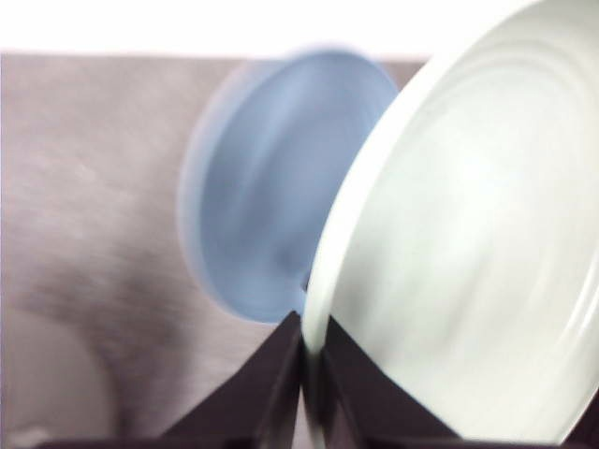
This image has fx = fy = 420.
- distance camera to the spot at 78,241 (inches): 18.4
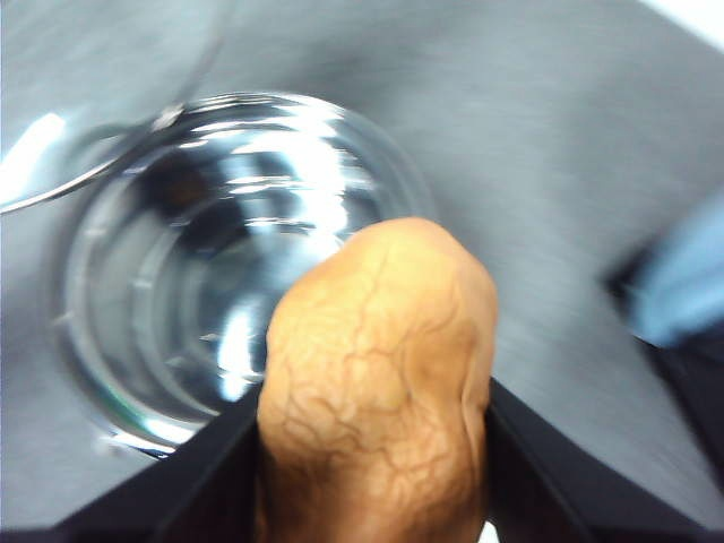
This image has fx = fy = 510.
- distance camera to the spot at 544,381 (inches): 16.5
